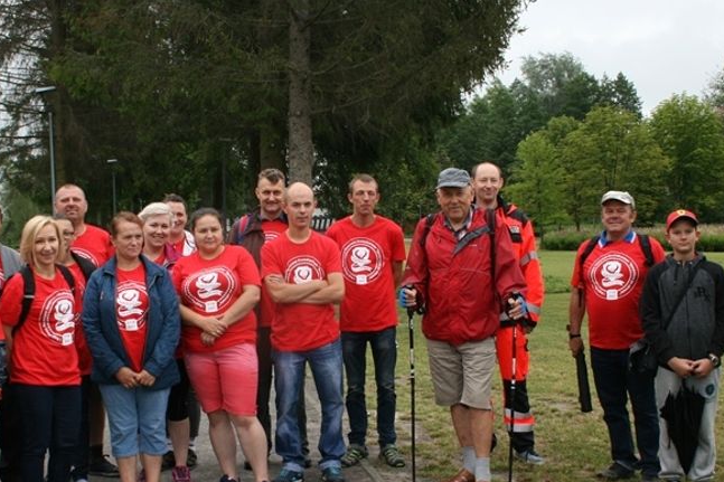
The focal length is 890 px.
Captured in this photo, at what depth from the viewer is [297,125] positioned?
14.3 metres

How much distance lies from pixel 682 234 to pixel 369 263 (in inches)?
85.5

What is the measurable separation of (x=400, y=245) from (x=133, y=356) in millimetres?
2299

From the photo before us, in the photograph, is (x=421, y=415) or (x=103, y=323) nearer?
(x=103, y=323)

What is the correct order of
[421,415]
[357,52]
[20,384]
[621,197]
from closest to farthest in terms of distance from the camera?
[20,384] < [621,197] < [421,415] < [357,52]

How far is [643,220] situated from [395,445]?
72060 millimetres

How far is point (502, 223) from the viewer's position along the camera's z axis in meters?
6.29

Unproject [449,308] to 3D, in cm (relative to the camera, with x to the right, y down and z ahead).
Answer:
(58, 45, 603)

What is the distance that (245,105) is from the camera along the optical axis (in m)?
14.6

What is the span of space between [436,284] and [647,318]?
54.8 inches

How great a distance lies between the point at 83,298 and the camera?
5.62 meters

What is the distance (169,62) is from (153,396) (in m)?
9.61

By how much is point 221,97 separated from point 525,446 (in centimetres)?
909

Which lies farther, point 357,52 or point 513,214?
point 357,52

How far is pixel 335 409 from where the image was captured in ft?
21.0

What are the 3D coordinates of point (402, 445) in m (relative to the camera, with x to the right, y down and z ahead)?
(0.34, 1.75, 7.56)

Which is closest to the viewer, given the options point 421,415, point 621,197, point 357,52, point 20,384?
point 20,384

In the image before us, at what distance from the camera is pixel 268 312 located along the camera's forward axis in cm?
661

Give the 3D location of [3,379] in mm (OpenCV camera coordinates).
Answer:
(-2109, 816, 5049)

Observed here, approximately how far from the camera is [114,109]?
17.5 metres

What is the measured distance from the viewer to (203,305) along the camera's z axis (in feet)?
19.3

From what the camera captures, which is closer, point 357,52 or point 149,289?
point 149,289

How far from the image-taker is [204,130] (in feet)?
53.1
